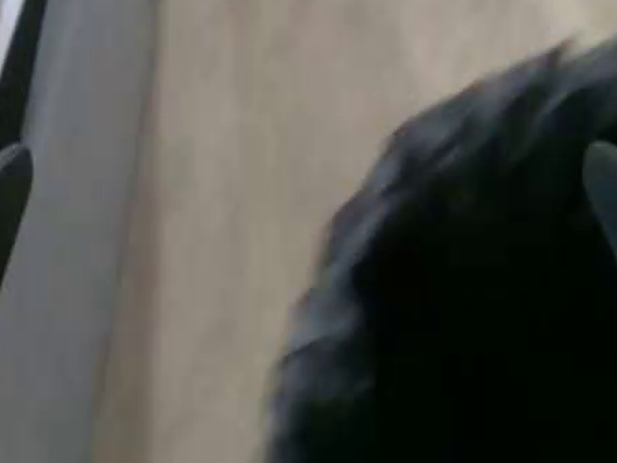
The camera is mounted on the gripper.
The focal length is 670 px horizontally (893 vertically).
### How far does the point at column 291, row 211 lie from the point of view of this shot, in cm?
69.0 cm

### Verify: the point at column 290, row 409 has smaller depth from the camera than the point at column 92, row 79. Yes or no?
Yes

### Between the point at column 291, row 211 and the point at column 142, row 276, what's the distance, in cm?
17.7 cm

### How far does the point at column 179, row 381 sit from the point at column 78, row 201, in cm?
17.0 cm

